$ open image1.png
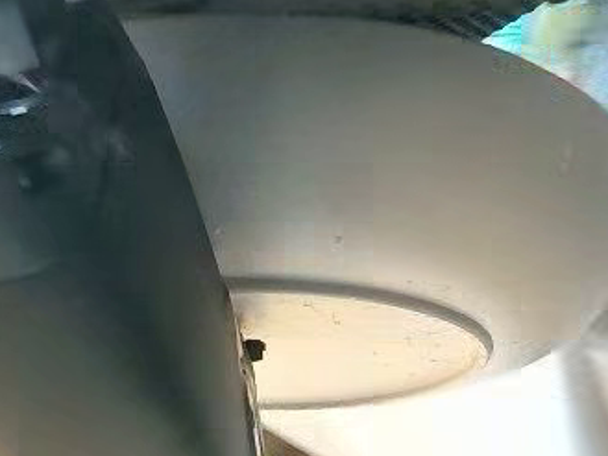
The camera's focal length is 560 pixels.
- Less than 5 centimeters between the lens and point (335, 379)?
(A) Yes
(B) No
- (B) No
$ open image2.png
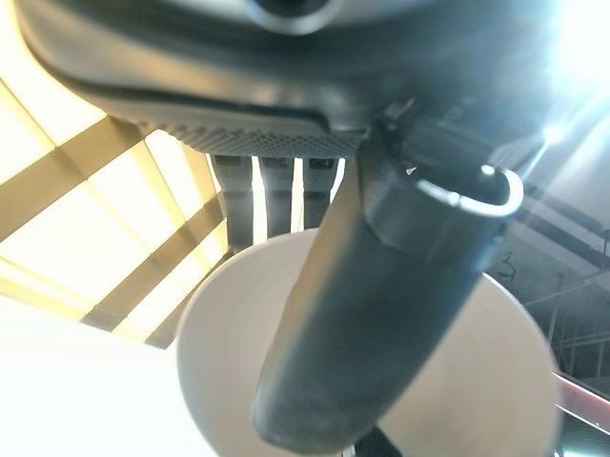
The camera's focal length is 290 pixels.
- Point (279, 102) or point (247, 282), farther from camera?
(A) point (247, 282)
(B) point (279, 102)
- (A) point (247, 282)
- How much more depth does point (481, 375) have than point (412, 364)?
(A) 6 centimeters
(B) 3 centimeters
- (A) 6 centimeters
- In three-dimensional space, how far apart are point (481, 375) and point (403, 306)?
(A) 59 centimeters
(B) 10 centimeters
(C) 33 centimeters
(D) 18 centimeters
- (B) 10 centimeters
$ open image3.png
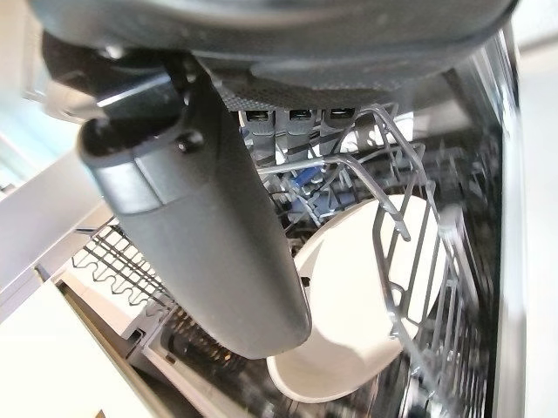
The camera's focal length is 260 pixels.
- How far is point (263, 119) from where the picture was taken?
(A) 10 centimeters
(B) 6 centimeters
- (A) 10 centimeters
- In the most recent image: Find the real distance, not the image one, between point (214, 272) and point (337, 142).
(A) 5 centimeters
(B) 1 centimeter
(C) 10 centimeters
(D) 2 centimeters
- (C) 10 centimeters
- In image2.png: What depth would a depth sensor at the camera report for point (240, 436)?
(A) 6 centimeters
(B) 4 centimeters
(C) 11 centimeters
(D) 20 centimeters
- (C) 11 centimeters
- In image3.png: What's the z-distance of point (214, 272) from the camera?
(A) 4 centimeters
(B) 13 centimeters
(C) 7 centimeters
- (C) 7 centimeters
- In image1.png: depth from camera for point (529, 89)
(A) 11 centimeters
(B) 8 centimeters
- (B) 8 centimeters
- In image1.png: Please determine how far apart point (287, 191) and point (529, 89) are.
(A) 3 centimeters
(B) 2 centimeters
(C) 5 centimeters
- (A) 3 centimeters
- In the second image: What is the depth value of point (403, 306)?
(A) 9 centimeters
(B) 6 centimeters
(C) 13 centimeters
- (B) 6 centimeters
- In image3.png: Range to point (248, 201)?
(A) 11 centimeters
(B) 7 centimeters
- (B) 7 centimeters
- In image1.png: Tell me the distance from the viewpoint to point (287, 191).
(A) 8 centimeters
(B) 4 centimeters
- (A) 8 centimeters
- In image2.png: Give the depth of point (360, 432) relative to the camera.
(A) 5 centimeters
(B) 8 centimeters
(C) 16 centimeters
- (B) 8 centimeters
